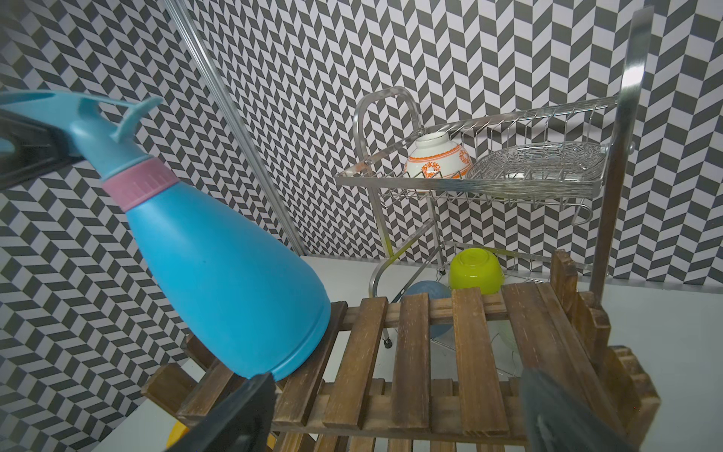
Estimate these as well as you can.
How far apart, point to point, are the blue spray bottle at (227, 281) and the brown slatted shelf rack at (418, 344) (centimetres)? 13.3
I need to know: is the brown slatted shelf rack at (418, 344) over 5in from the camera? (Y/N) Y
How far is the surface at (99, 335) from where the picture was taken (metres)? 0.548
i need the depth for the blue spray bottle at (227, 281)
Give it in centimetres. 16.1
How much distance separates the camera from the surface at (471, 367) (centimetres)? 15.3
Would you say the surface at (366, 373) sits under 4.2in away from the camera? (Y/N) N
